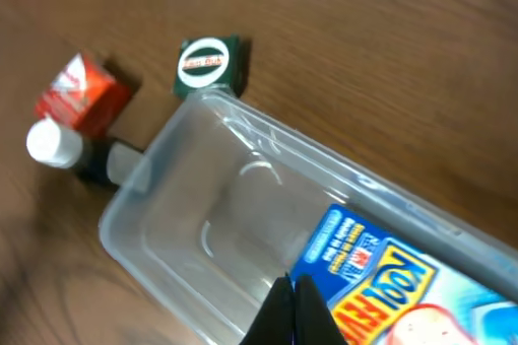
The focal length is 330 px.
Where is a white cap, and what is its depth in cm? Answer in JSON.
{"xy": [55, 143], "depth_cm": 23.1}
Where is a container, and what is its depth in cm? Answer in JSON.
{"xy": [206, 236], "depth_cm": 30.7}
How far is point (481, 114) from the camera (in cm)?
27.6
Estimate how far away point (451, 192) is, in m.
0.27
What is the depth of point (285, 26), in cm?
34.6
